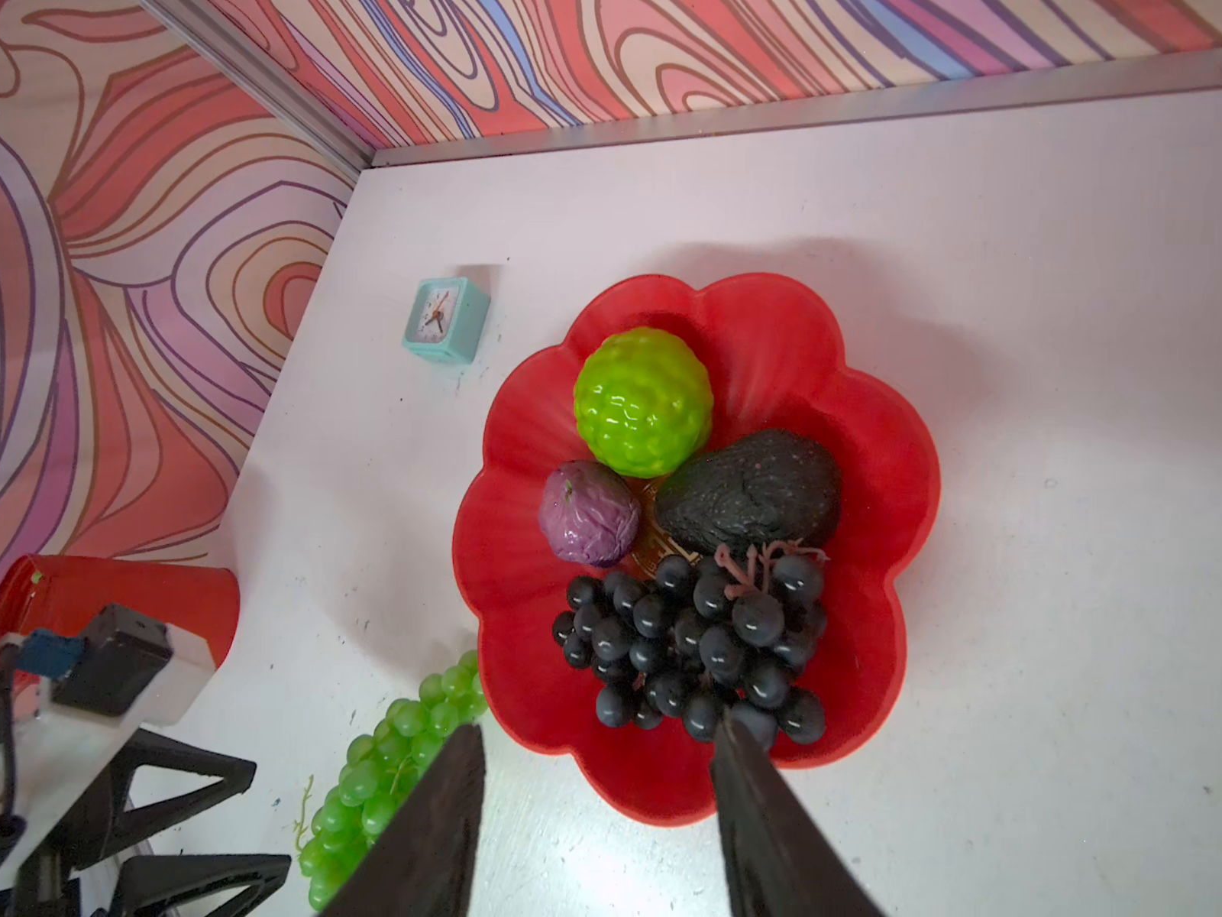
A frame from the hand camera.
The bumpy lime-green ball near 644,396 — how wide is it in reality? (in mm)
72 mm.
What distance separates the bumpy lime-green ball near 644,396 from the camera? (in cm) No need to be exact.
26 cm.
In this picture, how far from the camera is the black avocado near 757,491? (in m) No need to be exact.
0.23 m.
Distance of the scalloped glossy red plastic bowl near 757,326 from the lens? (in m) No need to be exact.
0.27 m.
